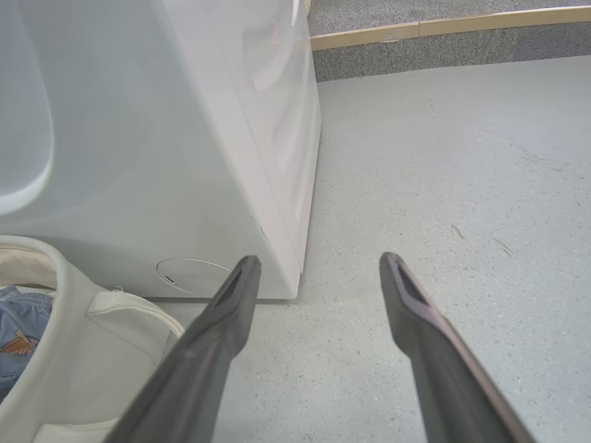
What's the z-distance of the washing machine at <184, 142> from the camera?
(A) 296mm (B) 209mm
B
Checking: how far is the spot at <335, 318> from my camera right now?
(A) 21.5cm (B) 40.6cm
B
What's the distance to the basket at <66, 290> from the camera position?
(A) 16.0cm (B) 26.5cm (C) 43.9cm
B
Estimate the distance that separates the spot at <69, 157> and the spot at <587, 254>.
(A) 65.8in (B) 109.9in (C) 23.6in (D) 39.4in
C
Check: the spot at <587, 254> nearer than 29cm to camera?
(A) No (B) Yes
A
